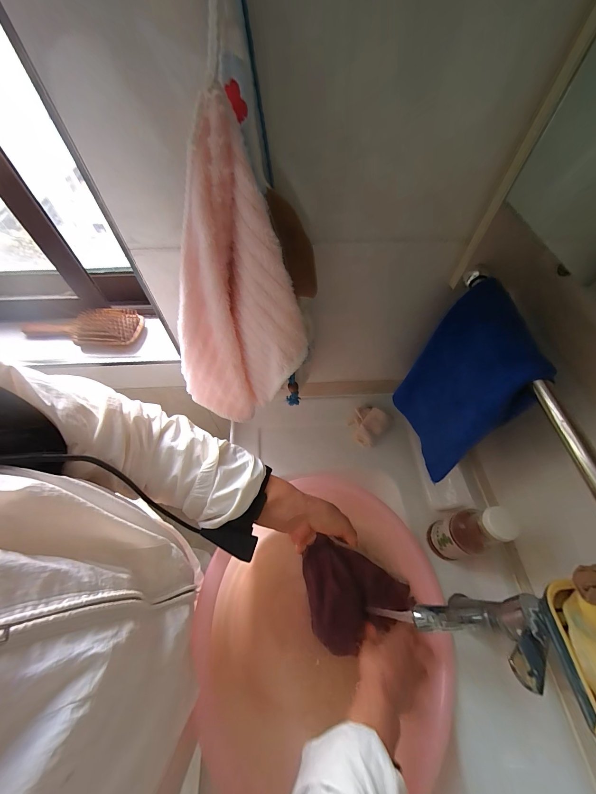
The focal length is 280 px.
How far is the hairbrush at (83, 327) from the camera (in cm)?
54.7
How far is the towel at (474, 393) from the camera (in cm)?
40.2
